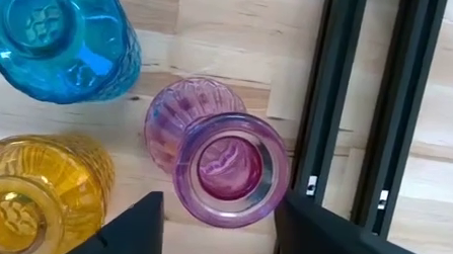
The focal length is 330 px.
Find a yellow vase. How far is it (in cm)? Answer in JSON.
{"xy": [36, 179], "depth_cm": 14.7}
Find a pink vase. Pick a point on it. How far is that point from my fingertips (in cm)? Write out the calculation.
Where the fingertips would meet: at (220, 204), depth ≈ 10.9 cm
Pink vase: at (215, 146), depth ≈ 10.0 cm
Ahead = object depth - fingertip depth = 10.0 - 10.9 = -0.9 cm
Right of the fingertips ≈ -0.2 cm
Down from the fingertips ≈ -1.9 cm
Distance = sqrt(ahead^2 + right^2 + down^2) = sqrt((-0.9)^2 + (-0.2)^2 + (-1.9)^2) = 2.1 cm
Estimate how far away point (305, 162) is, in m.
0.231
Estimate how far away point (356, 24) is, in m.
0.219
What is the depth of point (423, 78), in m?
0.226
